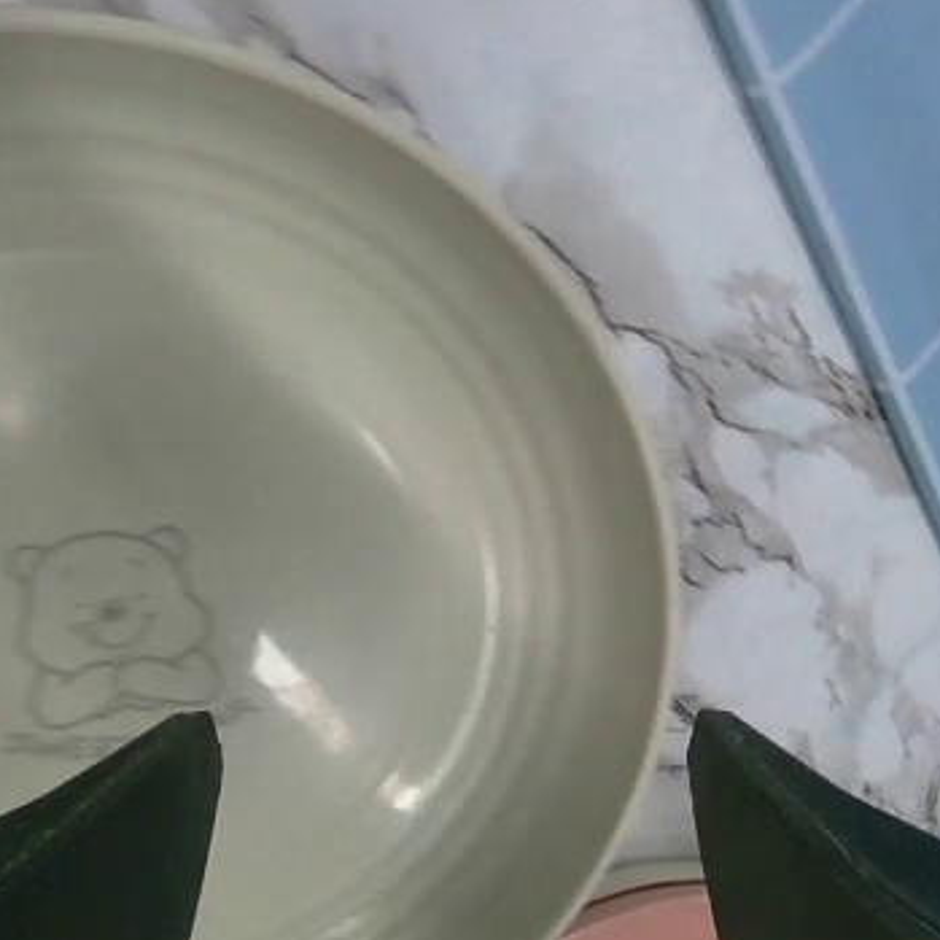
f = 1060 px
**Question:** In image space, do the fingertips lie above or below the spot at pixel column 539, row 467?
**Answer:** below

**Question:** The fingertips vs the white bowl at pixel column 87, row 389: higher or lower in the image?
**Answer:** lower

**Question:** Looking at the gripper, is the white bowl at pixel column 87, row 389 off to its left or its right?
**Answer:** left

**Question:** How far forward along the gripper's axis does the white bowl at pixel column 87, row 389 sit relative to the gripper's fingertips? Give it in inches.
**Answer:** 2.7

